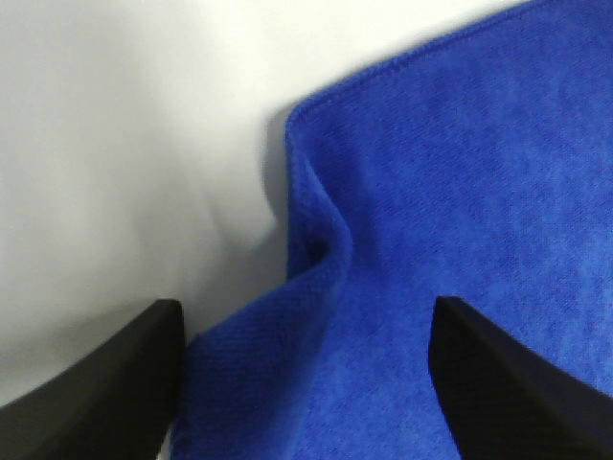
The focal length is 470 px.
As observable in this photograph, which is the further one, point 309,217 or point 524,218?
point 524,218

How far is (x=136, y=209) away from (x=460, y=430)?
0.090 meters

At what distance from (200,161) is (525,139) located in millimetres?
112

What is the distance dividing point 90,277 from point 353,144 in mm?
78

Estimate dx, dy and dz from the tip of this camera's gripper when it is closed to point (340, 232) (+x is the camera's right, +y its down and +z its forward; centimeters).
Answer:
(1.0, -2.5, 1.1)

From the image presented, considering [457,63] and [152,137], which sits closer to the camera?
[152,137]

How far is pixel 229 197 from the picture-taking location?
128 mm

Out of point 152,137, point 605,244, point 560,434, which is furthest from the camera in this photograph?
point 605,244

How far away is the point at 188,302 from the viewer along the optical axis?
4.93 inches

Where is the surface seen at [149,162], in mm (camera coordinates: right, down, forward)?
(-38, -12, 118)

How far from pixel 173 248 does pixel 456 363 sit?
0.240ft

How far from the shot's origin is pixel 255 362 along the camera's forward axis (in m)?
0.110

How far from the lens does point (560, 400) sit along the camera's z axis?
0.244ft

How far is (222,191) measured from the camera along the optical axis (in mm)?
127

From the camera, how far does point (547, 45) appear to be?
0.165m

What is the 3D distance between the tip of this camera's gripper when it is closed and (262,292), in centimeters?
2.0

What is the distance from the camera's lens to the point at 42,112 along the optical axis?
4.18 inches

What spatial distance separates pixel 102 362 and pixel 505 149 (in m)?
0.138

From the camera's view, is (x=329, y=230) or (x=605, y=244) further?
(x=605, y=244)

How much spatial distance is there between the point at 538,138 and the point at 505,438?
0.117 metres

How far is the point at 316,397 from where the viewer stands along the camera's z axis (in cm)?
13.8

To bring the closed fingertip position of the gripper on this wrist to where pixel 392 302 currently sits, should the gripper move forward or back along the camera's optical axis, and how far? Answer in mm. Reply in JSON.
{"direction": "forward", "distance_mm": 27}

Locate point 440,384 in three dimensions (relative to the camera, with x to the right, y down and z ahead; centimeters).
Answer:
(3.2, 4.2, 11.4)

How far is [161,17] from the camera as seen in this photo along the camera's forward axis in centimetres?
11.5

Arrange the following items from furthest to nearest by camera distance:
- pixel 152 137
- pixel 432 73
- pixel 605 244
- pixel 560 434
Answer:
pixel 605 244 → pixel 432 73 → pixel 152 137 → pixel 560 434

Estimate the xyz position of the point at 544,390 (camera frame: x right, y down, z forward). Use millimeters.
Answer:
(39, 29, 77)

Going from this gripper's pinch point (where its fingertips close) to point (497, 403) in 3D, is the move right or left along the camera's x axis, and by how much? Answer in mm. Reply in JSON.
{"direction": "right", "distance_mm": 35}
